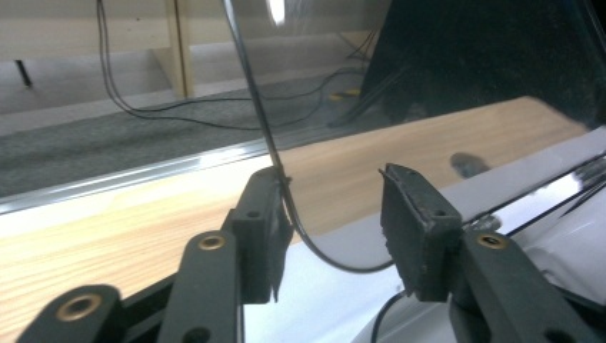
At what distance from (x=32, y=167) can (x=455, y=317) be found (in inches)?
51.18

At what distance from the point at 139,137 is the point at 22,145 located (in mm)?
359

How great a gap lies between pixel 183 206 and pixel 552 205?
8.97 inches

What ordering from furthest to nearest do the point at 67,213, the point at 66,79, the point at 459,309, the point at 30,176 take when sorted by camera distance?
the point at 66,79 > the point at 30,176 > the point at 67,213 > the point at 459,309

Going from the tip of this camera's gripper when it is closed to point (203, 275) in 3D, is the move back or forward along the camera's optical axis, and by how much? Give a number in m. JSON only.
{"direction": "back", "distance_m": 0.054}

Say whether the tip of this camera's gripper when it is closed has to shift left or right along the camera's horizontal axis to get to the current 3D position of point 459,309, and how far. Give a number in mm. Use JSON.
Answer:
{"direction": "right", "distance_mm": 26}

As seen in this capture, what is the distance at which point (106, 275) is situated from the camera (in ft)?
0.633

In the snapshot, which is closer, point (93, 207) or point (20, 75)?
point (93, 207)

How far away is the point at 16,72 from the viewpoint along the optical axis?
1.256 m

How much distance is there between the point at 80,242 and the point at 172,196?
2.55 inches

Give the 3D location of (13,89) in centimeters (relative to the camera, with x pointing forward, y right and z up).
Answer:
(119.8, -112.6, 32.1)

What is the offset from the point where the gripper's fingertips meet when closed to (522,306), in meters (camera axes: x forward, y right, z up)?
(-0.063, 0.026, -0.014)

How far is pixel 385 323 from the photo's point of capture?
182 millimetres

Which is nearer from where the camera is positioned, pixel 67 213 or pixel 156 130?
pixel 67 213

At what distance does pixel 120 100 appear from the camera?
1.265 meters

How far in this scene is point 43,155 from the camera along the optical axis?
1.033 meters

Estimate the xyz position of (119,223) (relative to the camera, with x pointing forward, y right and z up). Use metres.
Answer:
(0.218, -0.130, -0.037)

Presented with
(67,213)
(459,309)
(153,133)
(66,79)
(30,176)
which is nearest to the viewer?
(459,309)

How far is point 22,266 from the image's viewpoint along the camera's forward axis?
188 mm

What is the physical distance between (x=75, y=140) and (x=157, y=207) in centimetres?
112.0

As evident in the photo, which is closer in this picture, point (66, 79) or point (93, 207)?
point (93, 207)

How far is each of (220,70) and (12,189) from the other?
96.0 cm

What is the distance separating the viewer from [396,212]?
0.091 meters

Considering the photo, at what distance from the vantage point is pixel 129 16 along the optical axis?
3.314 feet

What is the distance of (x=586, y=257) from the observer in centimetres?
22.9

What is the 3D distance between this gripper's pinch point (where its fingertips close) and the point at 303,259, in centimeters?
10.1

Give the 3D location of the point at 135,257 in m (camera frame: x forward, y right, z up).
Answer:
(0.203, -0.111, -0.057)
